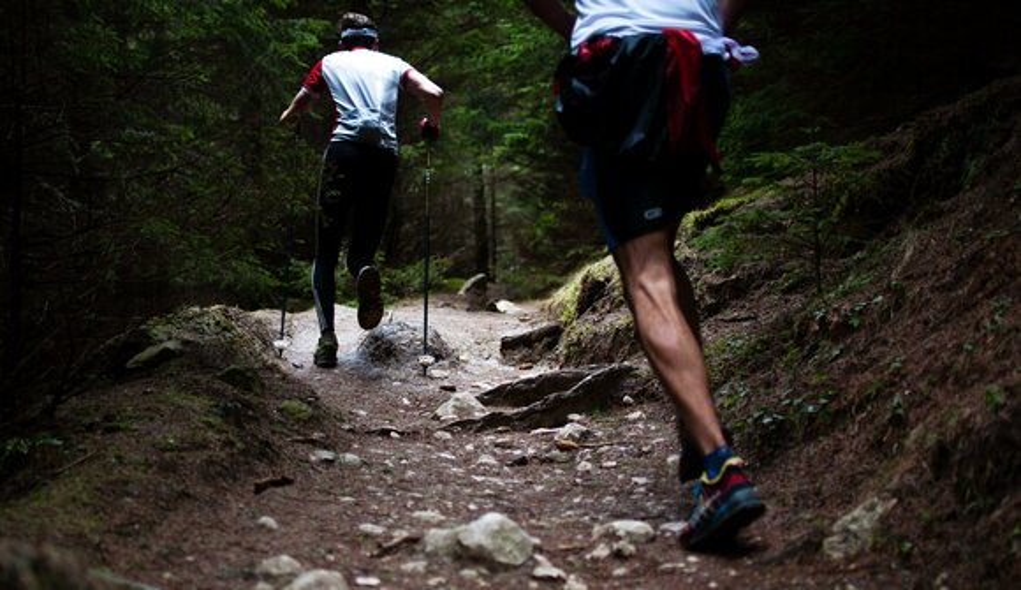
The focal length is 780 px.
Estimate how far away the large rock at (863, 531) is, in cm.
226.4
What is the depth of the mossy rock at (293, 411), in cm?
416.0
